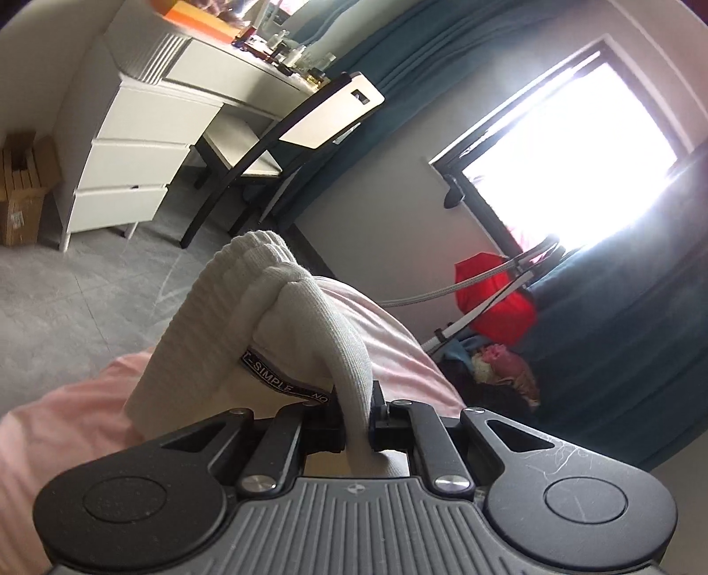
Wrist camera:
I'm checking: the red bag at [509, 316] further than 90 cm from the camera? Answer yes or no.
yes
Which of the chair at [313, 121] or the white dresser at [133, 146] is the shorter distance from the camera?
the white dresser
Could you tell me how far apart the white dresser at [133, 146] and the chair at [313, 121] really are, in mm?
643 mm
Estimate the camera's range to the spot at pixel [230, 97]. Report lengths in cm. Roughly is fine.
80 cm
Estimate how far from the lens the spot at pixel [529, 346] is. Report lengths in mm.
1336 mm
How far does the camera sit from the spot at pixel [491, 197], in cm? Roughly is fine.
160 cm
